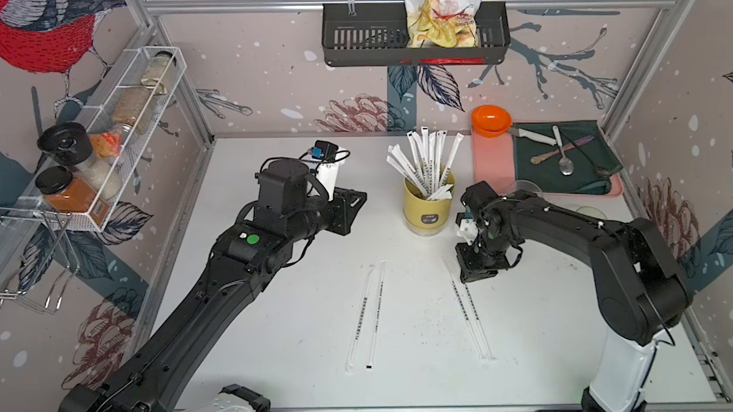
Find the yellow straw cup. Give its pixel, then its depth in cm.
(424, 217), 93.8 cm
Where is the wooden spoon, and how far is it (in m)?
(535, 161), 1.150 m
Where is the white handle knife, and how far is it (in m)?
(522, 132), 1.212 m
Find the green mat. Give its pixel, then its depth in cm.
(582, 160), 115.4 cm
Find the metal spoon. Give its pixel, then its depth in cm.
(566, 166), 114.6 cm
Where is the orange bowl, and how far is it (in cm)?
(487, 120), 119.4 cm
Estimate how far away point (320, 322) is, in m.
0.91
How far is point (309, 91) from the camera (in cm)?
118.2
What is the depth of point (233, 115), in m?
1.23
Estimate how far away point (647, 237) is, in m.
0.53
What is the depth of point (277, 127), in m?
1.26
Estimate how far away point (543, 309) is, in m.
0.91
